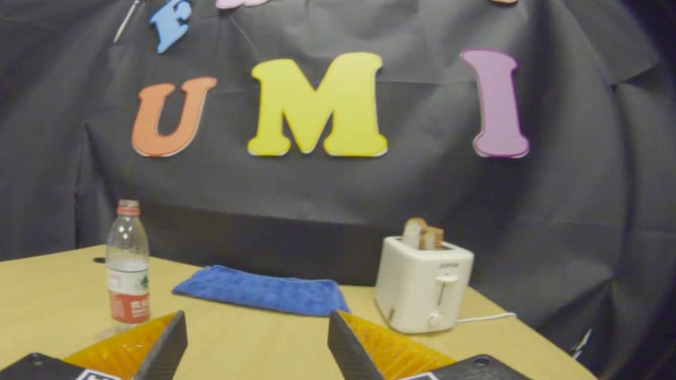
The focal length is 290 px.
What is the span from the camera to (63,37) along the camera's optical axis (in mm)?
692

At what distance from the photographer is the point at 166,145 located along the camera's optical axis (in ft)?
2.801

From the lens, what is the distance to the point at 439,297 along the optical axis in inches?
17.26

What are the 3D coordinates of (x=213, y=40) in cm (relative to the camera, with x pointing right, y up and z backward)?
(-41.2, 65.1, -89.7)

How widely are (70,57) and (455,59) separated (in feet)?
4.920

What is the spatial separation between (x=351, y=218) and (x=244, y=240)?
0.303 meters

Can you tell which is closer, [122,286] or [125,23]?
[122,286]

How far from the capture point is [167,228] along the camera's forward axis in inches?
31.91

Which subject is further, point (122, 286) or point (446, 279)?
point (446, 279)

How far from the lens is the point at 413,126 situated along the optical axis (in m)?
0.698

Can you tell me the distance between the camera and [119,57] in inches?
38.58

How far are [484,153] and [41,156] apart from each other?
4.970ft

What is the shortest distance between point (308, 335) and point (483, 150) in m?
0.596

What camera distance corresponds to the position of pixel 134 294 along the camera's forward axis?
27.5 centimetres

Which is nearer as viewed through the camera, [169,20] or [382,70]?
[382,70]

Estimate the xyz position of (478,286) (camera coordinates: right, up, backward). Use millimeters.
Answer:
(397, -272, -688)

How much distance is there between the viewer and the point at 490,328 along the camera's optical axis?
45.2 centimetres

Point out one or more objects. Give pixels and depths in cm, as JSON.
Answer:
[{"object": "toaster", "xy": [424, 284], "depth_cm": 44.5}, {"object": "blue cloth", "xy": [261, 289], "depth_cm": 56.8}, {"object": "counter", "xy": [276, 353], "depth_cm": 34.3}]
